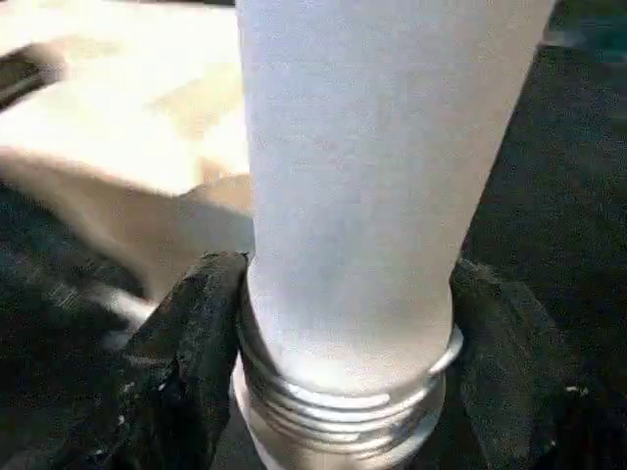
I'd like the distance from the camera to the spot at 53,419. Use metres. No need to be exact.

About 0.13 m

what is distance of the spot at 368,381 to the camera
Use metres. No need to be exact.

About 0.08 m

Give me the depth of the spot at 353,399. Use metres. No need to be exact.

About 0.08 m

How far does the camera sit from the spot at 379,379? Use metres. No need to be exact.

About 0.08 m

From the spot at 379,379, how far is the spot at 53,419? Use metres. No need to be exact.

About 0.12 m

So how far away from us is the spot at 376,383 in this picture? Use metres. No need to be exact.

About 0.08 m

